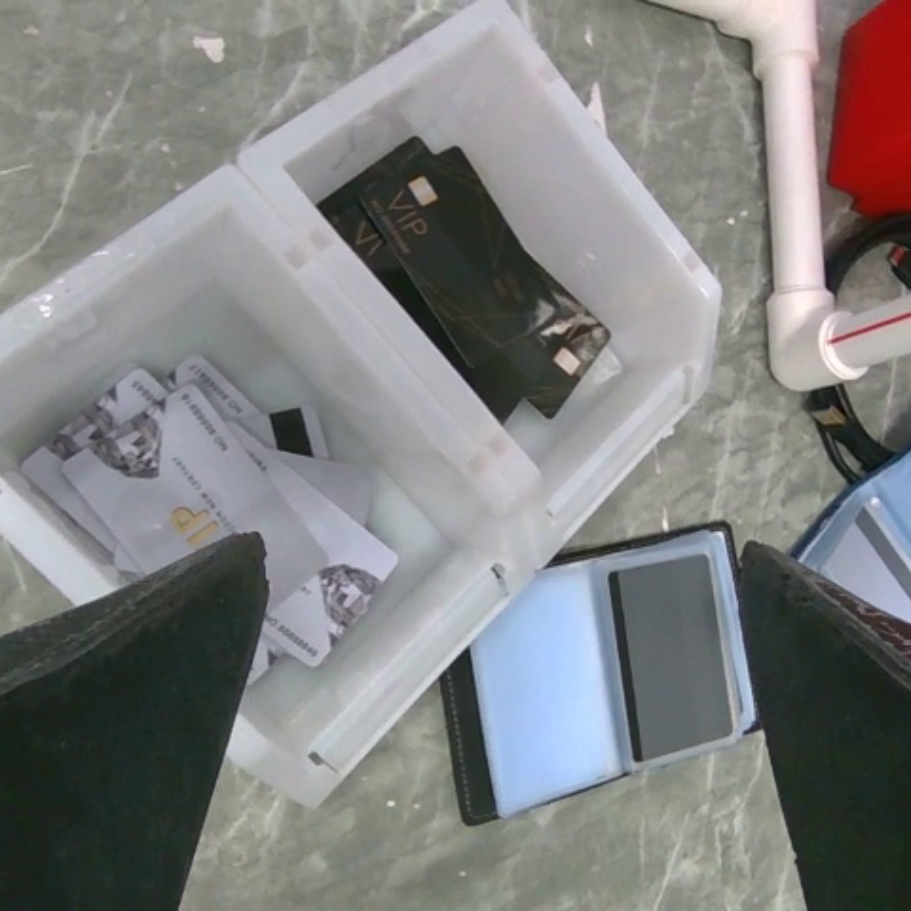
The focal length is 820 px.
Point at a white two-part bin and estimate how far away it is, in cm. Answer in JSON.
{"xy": [230, 283], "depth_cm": 30.7}
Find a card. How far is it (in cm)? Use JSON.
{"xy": [135, 393], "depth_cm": 29.7}
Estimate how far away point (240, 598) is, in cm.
13.7
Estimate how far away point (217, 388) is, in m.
0.312
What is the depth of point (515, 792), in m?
0.342
